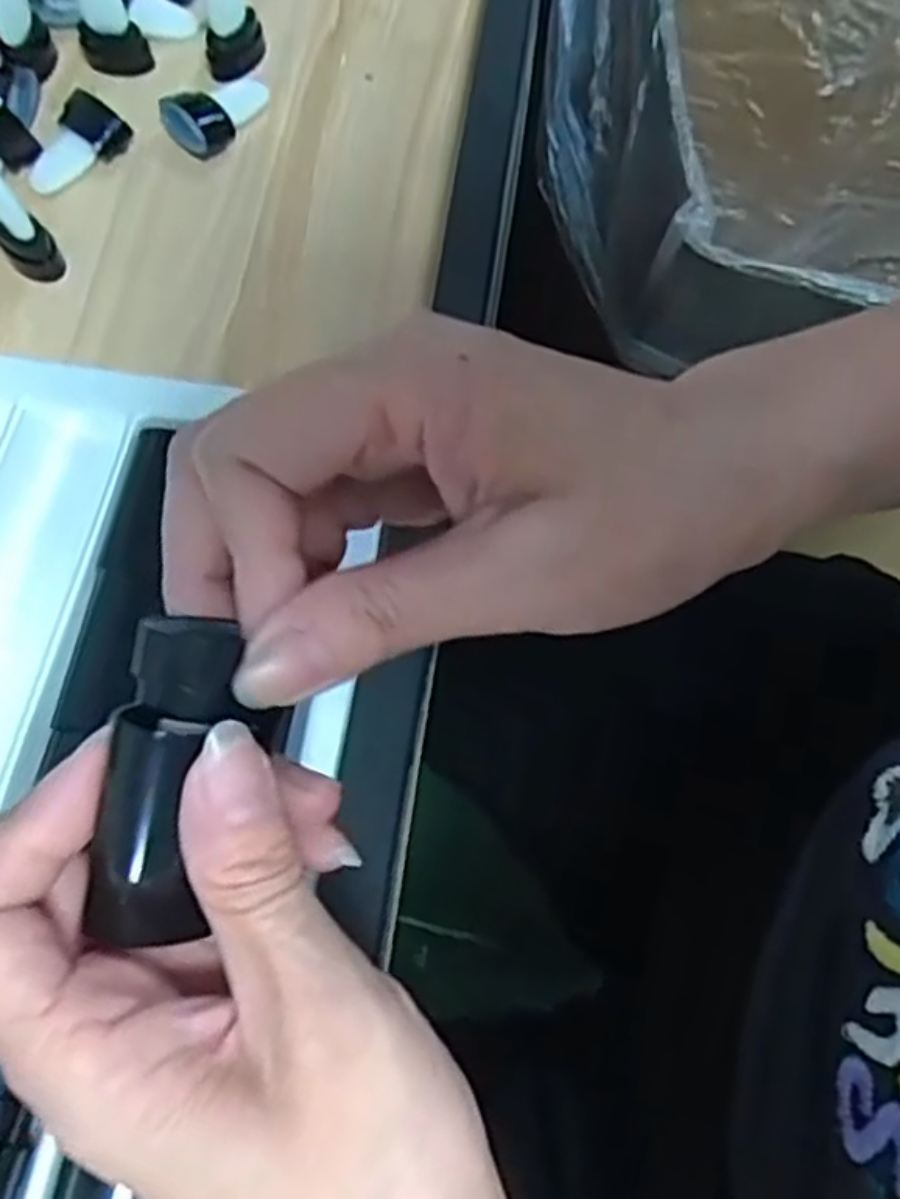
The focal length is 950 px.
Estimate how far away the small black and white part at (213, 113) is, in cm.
43.7
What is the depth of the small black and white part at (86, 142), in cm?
43.0
